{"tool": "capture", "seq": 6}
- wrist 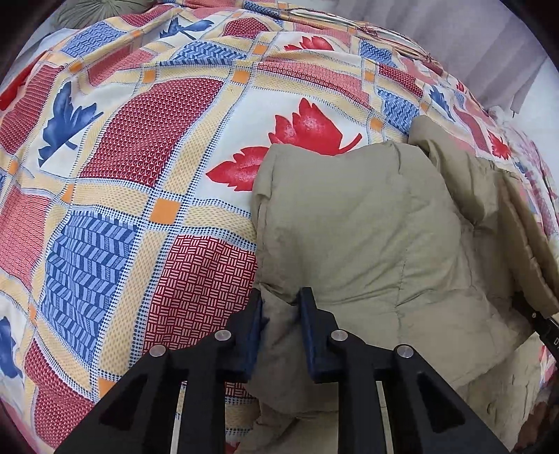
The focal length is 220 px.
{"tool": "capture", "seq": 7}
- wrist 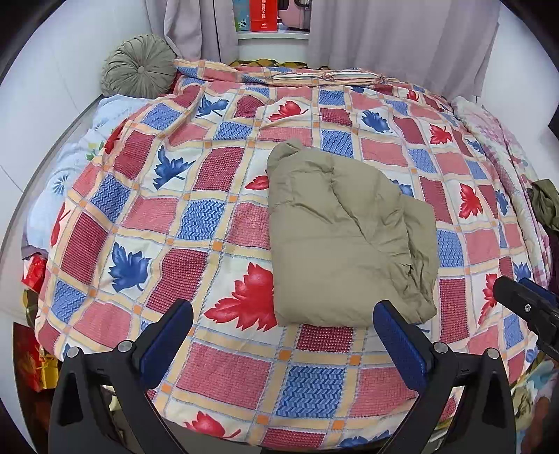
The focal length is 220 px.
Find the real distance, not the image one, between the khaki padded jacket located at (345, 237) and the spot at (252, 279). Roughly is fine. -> A straight line from the khaki padded jacket located at (345, 237) to the spot at (252, 279) would be 18 centimetres long.
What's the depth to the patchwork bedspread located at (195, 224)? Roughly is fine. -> Judging by eye, the patchwork bedspread located at (195, 224) is 43 centimetres from the camera.
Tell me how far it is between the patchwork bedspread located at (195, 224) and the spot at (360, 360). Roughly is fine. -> Measured in 3D, the distance from the patchwork bedspread located at (195, 224) to the spot at (360, 360) is 42 centimetres.
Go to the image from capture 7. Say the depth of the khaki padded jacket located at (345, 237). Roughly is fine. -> The picture puts the khaki padded jacket located at (345, 237) at a depth of 31 centimetres.
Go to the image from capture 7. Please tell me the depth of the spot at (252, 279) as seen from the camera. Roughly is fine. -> Judging by eye, the spot at (252, 279) is 38 centimetres from the camera.
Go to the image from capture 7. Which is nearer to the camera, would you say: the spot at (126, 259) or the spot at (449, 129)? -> When the spot at (126, 259) and the spot at (449, 129) are compared by distance to the camera, the closer is the spot at (126, 259).
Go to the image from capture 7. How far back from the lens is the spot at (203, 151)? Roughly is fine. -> Relative to the camera, the spot at (203, 151) sits at a depth of 51 centimetres.
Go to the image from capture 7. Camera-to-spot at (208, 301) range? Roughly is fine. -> The camera's distance to the spot at (208, 301) comes out to 36 centimetres.
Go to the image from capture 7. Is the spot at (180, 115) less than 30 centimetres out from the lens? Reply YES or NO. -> NO.
